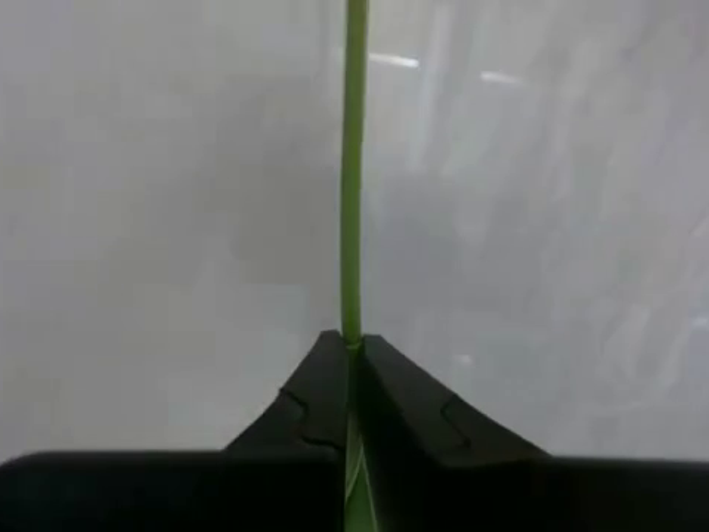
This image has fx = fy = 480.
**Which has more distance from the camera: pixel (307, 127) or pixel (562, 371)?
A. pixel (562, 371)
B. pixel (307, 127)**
A

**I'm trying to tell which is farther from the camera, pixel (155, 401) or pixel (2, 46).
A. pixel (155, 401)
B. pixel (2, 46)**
A

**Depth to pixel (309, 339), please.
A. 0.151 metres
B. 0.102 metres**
A

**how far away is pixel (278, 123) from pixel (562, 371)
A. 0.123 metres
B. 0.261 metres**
A

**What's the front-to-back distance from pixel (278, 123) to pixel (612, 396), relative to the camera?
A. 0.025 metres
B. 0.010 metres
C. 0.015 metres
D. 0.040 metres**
D

